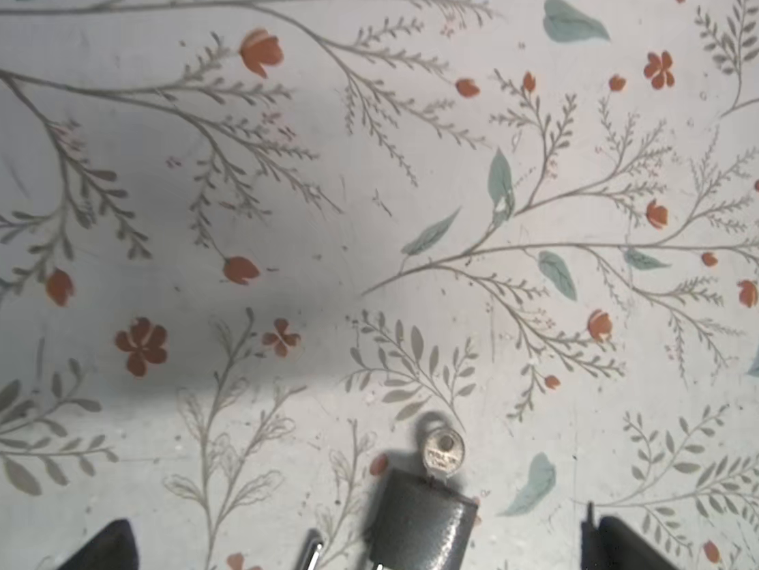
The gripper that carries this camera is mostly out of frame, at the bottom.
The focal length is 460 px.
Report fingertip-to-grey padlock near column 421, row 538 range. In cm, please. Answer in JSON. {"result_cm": 7.7}
